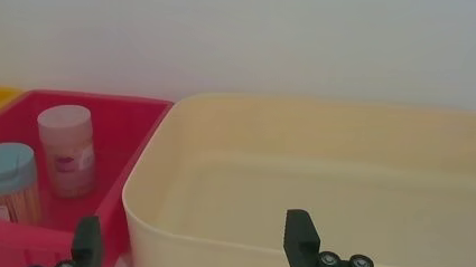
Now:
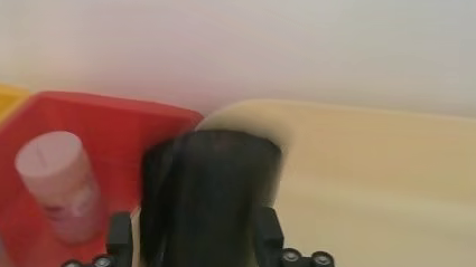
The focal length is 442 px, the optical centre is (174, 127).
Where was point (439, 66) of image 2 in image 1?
[315, 65]
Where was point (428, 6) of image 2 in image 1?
[307, 24]
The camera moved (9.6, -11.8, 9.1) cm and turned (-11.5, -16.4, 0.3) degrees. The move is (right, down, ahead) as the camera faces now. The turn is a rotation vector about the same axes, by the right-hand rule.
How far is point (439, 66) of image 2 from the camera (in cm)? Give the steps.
Match in image 1: (315, 65)
Lens distortion: small
Without the rotation = (315, 65) rotated by (11.5, 16.4, -0.3) degrees = (486, -49)
Shift in y = -49 - 66 = -115 px
Pixels from centre = -49 - 127 = -176 px
Depth = (focal length · move down - pixels from centre · move ahead) / shift = (442 · (-11.8) - (-176) · 9.1) / (-115) = (-5215.6 - (-1601.6)) / (-115) = -3614 / (-115) = 31.4 cm
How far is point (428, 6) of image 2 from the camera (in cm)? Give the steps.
Match in image 1: (307, 24)
Lens distortion: small
Without the rotation = (307, 24) rotated by (11.5, 16.4, -0.3) degrees = (480, -102)
Shift in y = -102 - 6 = -108 px
Pixels from centre = -102 - 127 = -229 px
Depth = (focal length · move down - pixels from centre · move ahead) / shift = (442 · (-11.8) - (-229) · 9.1) / (-108) = (-5215.6 - (-2083.9)) / (-108) = -3131.7 / (-108) = 29.0 cm
